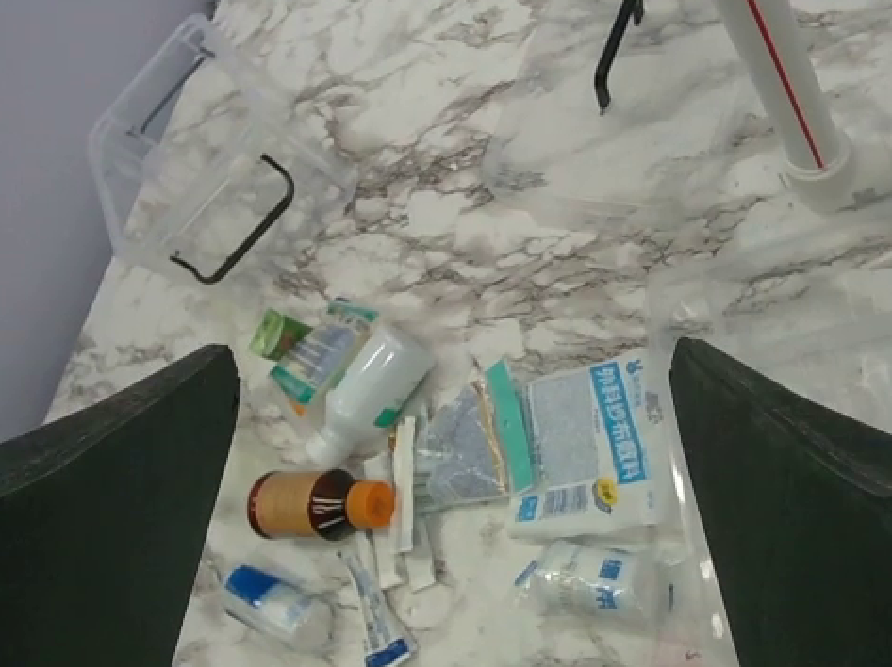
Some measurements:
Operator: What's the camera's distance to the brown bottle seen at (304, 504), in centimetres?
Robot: 46.5 cm
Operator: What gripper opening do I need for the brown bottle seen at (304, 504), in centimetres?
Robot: 4.0 cm
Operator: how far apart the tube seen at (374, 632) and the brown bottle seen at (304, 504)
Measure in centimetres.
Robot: 8.7 cm
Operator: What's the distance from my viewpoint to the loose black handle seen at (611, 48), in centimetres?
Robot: 46.9 cm
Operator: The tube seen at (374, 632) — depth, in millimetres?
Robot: 441 mm
